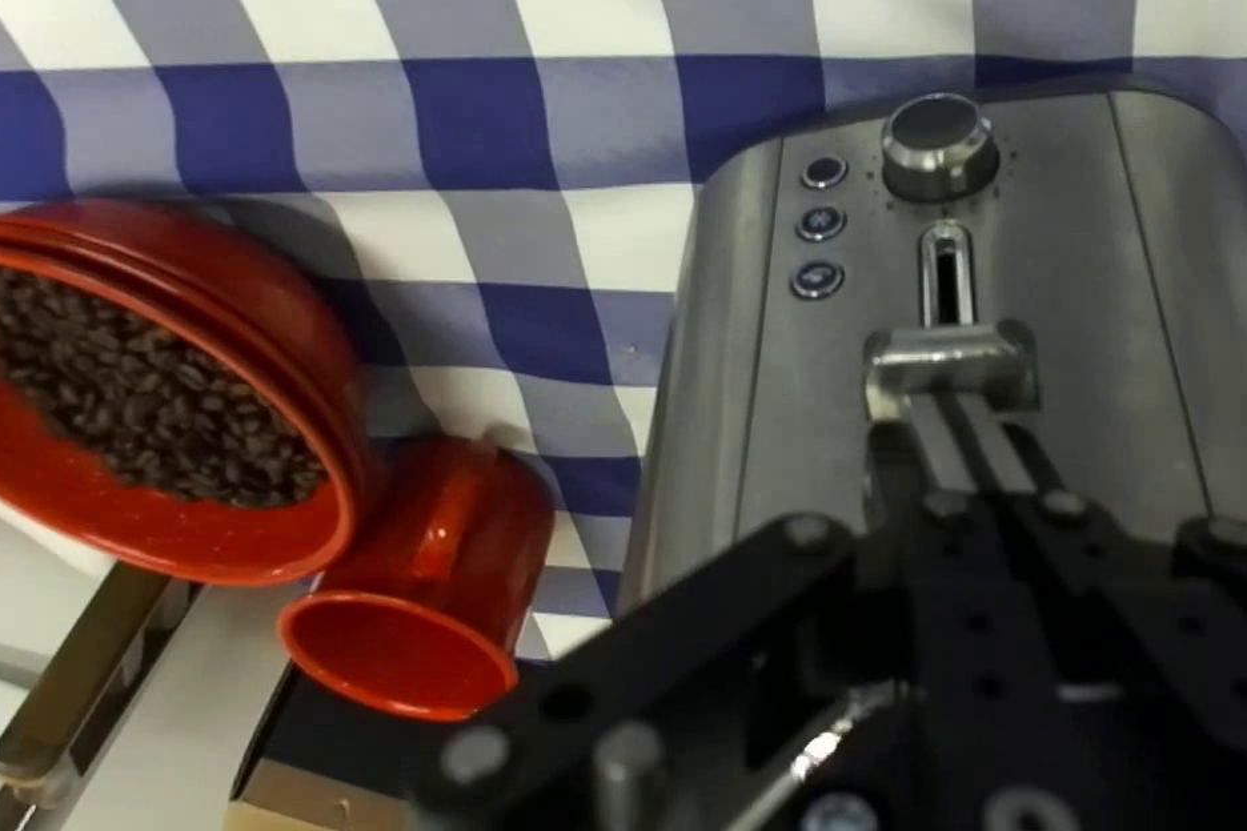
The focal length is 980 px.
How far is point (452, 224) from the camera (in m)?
0.323
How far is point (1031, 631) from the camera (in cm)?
9.7
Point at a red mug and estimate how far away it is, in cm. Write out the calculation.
Location: (379, 633)
Edges: (358, 702), (528, 470)
Size in the image = √((528 - 358)² + (702 - 470)²) = 288 px
Actual size ≈ 11.5 cm
Depth = focal length · actual size / size in the image = 980 · 11.5 / 288 = 39.1 cm
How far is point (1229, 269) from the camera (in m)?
0.207
